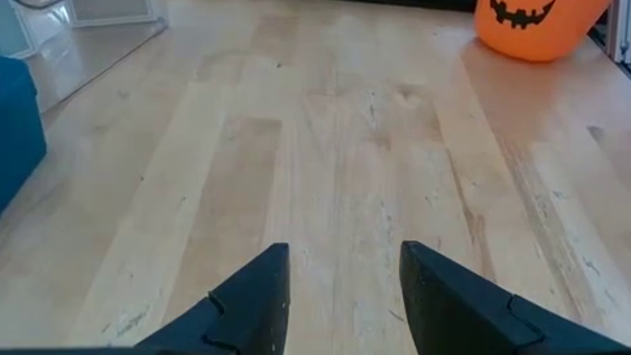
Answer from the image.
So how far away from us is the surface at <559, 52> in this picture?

471mm.

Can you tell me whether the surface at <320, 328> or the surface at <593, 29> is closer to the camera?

The surface at <320, 328>.

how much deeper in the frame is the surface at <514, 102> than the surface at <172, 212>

134mm.

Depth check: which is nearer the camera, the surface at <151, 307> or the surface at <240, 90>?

The surface at <151, 307>.

